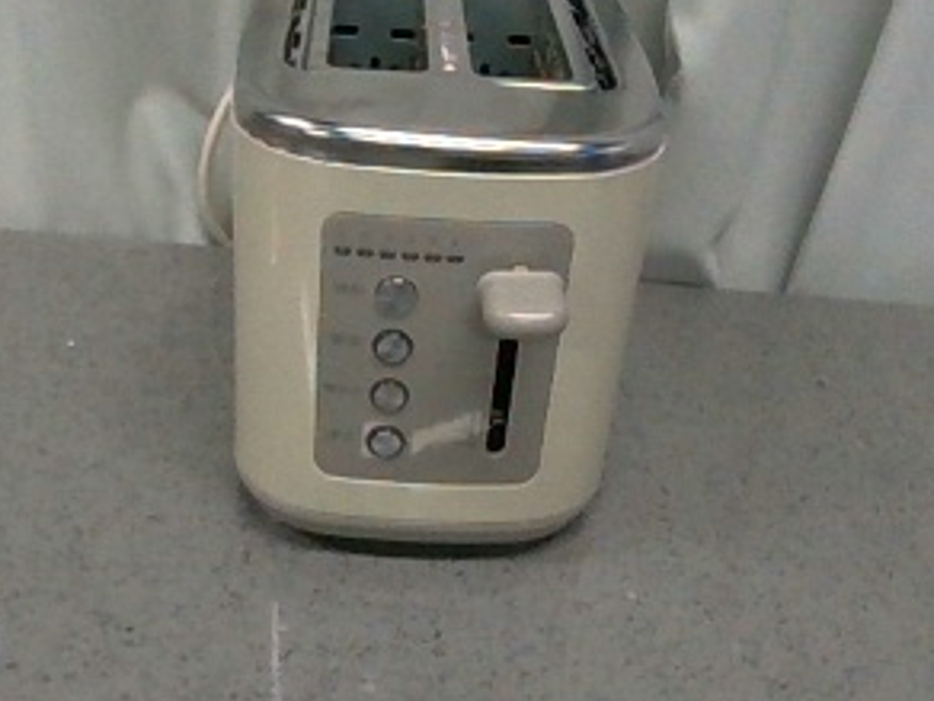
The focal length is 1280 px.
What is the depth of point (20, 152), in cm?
71.7
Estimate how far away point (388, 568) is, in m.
0.511
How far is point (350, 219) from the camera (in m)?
0.420
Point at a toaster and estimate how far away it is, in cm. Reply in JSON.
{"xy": [449, 129], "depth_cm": 41.1}
